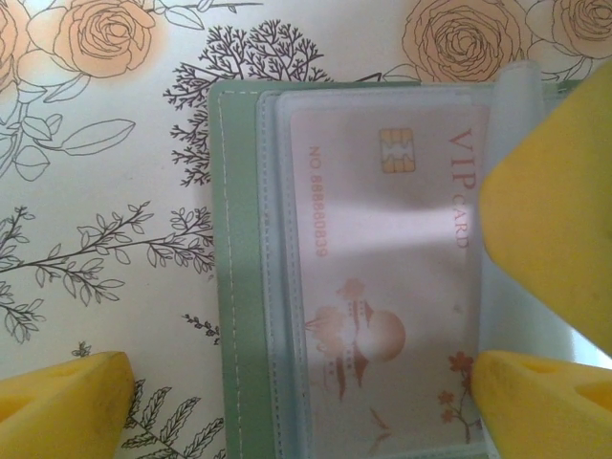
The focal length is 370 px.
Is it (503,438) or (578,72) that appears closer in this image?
(503,438)

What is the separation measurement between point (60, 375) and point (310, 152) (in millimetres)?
71

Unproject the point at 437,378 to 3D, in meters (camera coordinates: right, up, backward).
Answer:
(0.032, -0.037, -0.091)

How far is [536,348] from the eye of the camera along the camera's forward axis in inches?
3.54

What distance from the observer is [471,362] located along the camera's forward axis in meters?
0.092

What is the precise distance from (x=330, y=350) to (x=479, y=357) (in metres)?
0.038

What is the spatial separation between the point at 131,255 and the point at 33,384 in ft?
0.128

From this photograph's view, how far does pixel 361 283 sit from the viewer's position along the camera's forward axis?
0.300ft

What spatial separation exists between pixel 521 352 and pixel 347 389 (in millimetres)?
43

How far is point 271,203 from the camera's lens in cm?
9.2

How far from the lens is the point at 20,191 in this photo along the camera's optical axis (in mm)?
100

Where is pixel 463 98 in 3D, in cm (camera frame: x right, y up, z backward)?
(4.1, 3.5, -9.8)

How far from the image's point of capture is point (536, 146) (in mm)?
50

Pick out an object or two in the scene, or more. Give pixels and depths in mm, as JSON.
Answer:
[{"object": "card holder", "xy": [239, 287], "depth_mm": 92}, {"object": "flowered table", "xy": [96, 239], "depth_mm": 100}]

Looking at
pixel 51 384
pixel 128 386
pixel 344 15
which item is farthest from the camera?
pixel 344 15

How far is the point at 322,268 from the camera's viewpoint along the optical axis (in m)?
0.091

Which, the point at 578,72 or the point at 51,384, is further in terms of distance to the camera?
the point at 578,72

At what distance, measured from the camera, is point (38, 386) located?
67 mm
